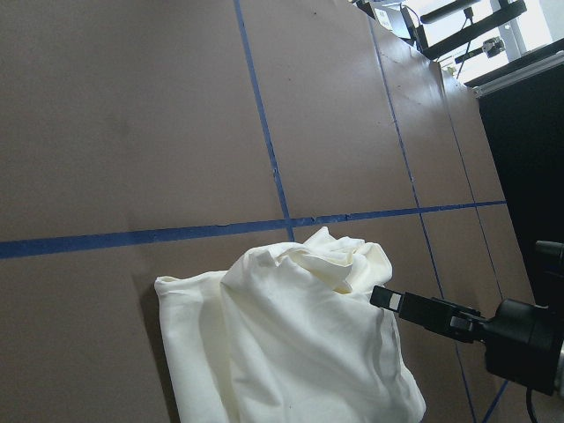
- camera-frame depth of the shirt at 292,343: 348 millimetres
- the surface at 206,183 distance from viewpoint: 372 millimetres
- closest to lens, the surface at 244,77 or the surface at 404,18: The surface at 244,77
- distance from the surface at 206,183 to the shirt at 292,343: 159 millimetres
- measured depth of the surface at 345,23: 715 millimetres
